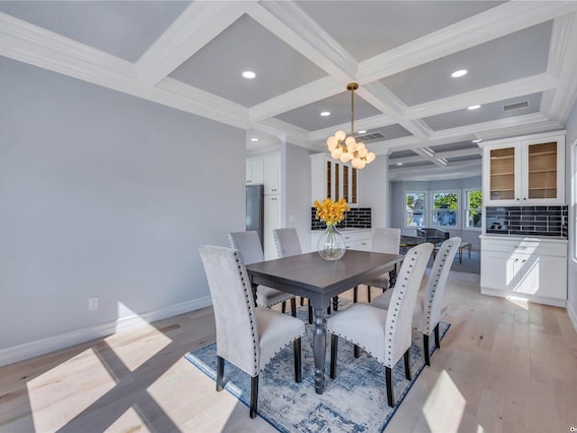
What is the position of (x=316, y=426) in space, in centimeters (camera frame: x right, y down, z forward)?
(16, 119, 157)

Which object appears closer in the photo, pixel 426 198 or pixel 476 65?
pixel 476 65

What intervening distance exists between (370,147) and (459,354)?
12.9 ft

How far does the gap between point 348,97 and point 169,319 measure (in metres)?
3.31

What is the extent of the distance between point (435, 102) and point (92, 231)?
4.10m

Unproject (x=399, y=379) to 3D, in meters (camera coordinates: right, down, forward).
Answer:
(0.80, 1.18, 2.02)

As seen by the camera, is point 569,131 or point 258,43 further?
point 569,131

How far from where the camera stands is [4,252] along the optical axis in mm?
2122

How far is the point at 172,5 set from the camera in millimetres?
1894

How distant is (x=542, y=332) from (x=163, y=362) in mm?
3633

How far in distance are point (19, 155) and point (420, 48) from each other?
3.37 metres

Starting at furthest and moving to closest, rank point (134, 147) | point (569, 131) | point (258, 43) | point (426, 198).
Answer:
point (426, 198) → point (569, 131) → point (134, 147) → point (258, 43)

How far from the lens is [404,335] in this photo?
1.87m

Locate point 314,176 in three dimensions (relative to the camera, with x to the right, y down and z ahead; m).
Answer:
(0.47, -0.74, 5.13)

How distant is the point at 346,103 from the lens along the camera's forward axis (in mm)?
3492

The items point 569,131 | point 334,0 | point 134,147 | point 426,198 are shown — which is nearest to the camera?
point 334,0

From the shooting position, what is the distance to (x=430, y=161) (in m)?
6.94

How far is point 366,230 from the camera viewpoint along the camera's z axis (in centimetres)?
541

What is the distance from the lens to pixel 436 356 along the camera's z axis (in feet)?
7.76

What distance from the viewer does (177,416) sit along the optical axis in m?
1.64

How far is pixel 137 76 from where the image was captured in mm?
2726

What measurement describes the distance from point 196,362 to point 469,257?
7.28 m
